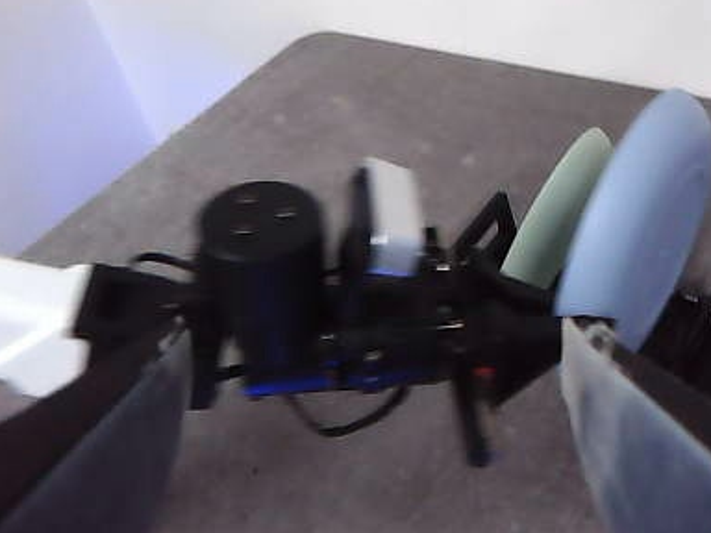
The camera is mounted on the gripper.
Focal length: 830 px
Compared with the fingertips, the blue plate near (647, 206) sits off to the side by 13.4 centimetres right.
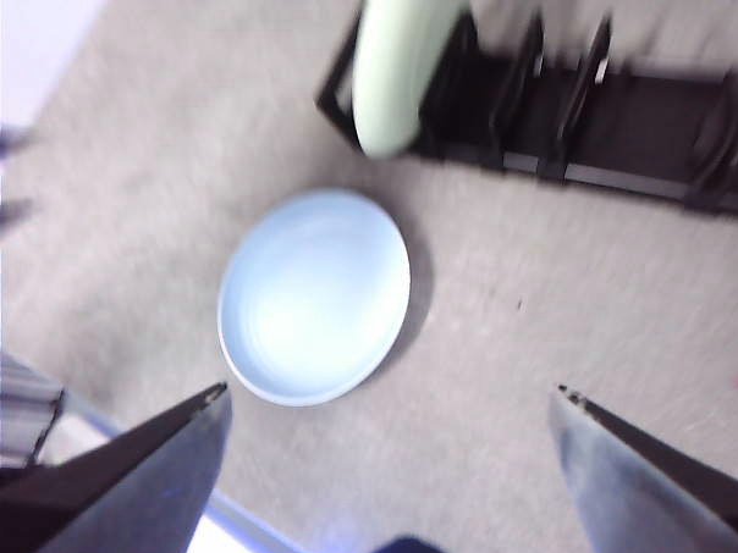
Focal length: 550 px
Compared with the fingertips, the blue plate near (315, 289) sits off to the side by 7.9 centimetres left.
